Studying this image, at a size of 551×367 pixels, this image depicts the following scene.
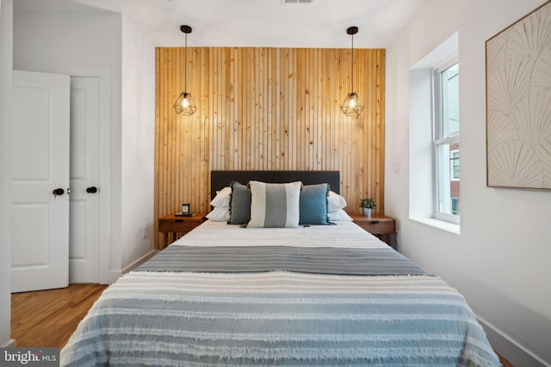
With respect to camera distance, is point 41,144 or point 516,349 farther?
point 41,144

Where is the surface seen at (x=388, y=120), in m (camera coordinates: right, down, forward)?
(1.39, -0.77, 3.22)

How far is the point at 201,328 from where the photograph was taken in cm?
102

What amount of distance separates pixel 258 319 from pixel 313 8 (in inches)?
107

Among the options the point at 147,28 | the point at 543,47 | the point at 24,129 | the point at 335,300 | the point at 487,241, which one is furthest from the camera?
the point at 147,28

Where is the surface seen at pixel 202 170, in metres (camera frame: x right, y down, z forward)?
(-0.92, -0.16, 3.29)

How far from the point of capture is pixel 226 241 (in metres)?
1.89

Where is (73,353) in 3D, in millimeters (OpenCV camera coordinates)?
(-764, 645, 989)

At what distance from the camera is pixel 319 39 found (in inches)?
121

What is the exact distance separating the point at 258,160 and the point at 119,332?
96.2 inches

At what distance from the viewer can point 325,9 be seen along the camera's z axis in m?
2.54

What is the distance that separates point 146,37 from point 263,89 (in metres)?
1.48

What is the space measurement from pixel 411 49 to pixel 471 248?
203cm

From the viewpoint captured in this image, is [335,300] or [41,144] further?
[41,144]

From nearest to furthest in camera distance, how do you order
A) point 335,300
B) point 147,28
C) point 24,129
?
point 335,300 < point 24,129 < point 147,28

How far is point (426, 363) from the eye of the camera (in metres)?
1.01

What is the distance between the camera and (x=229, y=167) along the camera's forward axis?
3.28 m

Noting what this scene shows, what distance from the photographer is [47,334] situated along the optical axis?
182 cm

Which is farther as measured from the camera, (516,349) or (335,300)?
(516,349)

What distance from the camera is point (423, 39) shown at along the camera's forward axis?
8.24 ft

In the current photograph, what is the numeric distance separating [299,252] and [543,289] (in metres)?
1.32

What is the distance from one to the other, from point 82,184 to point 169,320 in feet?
7.53

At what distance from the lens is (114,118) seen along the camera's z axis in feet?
8.68
